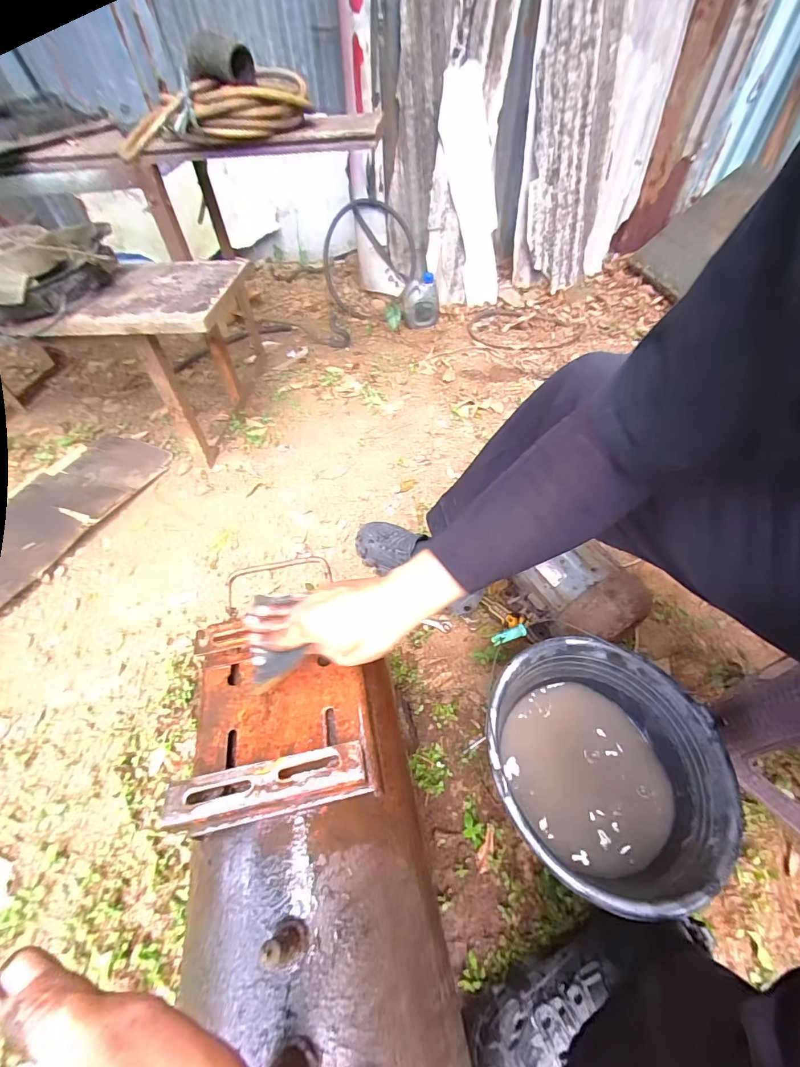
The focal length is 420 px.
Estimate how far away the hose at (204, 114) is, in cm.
73.8
